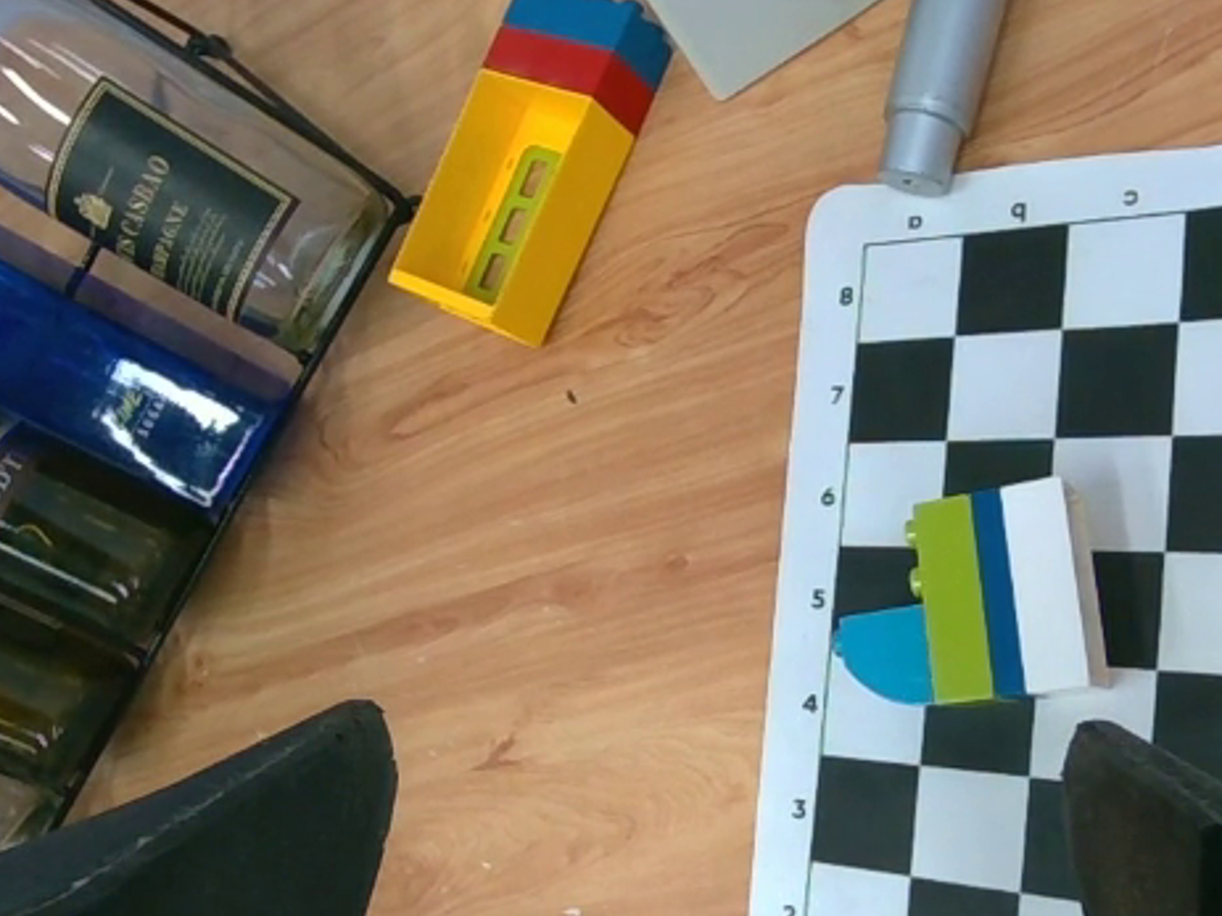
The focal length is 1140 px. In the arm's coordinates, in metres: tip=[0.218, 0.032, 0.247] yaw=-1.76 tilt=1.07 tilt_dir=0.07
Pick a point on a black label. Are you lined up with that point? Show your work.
Black label: pixel (151, 191)
Going straight down, the gripper lands at: (1078, 738)
Gap right in the image ≈ -0.325 m
Gap up in the image ≈ 0.212 m
Image right, in the arm's axes = (cos(yaw), sin(yaw)) = (cos(-1.76), sin(-1.76)) = (-0.188, -0.982)
Image up, in the arm's axes = (-sin(yaw), cos(yaw)) = (0.982, -0.188)
Move = gap right × image right + gap up × image up = -0.325 × (-0.188, -0.982) + 0.212 × (0.982, -0.188) = (0.269, 0.279) m
New position = tip + move = (0.218, 0.032) + (0.269, 0.279) = (0.487, 0.311) m
Length of the move = √(0.269² + 0.279²) = 0.388 m
Lined up (within 0.02 m)? 0.388 ≥ 0.02, so no
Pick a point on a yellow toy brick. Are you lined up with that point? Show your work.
Yellow toy brick: pixel (526, 178)
Going straight down, the gripper lands at: (1078, 738)
Gap right in the image ≈ -0.225 m
Gap up in the image ≈ 0.242 m
Image right, in the arm's axes = (cos(yaw), sin(yaw)) = (cos(-1.76), sin(-1.76)) = (-0.188, -0.982)
Image up, in the arm's axes = (-sin(yaw), cos(yaw)) = (0.982, -0.188)
Move = gap right × image right + gap up × image up = -0.225 × (-0.188, -0.982) + 0.242 × (0.982, -0.188) = (0.280, 0.175) m
New position = tip + move = (0.218, 0.032) + (0.280, 0.175) = (0.498, 0.207) m
Length of the move = √(0.280² + 0.175²) = 0.330 m
Lined up (within 0.02 m)? 0.330 ≥ 0.02, so no
